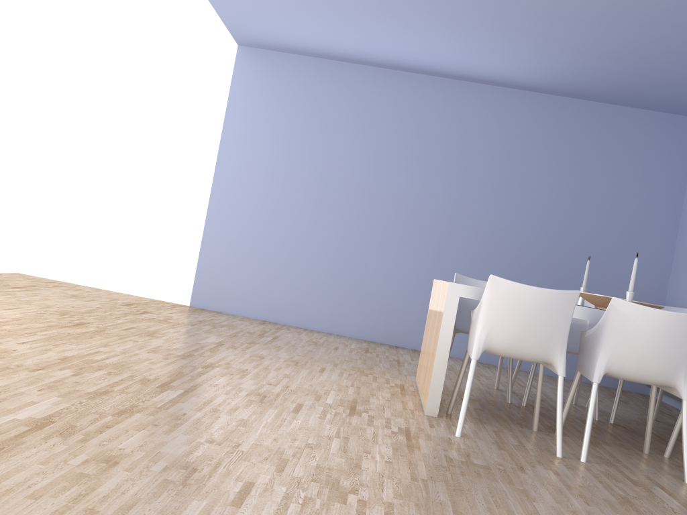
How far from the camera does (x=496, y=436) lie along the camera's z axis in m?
2.99

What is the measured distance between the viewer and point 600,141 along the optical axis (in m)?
5.77

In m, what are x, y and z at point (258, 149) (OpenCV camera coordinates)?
(-0.86, -1.09, 6.01)

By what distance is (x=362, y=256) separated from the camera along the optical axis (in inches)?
233

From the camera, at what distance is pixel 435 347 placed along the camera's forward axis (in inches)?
127

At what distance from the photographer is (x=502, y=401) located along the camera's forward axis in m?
3.96

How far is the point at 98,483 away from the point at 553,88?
530 cm

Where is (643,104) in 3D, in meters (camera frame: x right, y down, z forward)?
(2.83, -1.44, 5.63)

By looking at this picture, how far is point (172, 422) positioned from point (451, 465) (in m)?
1.11

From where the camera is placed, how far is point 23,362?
8.98ft

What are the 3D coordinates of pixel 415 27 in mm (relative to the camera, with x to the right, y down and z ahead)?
(584, -1865, 4814)

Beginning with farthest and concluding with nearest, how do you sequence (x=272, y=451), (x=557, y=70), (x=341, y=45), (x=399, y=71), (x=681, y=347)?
(x=399, y=71)
(x=341, y=45)
(x=557, y=70)
(x=681, y=347)
(x=272, y=451)

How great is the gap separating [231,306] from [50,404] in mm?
3780

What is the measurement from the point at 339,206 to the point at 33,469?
4.50 metres

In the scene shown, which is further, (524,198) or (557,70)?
(524,198)

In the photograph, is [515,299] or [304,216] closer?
[515,299]

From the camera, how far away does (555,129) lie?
5802 mm

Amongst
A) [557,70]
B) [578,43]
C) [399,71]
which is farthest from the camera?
[399,71]

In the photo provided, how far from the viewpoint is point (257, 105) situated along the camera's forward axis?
602cm

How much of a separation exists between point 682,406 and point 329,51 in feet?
14.2

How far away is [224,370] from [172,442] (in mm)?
1289

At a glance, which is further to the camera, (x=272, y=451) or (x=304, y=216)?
(x=304, y=216)

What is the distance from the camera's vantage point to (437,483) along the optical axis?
2.14 m
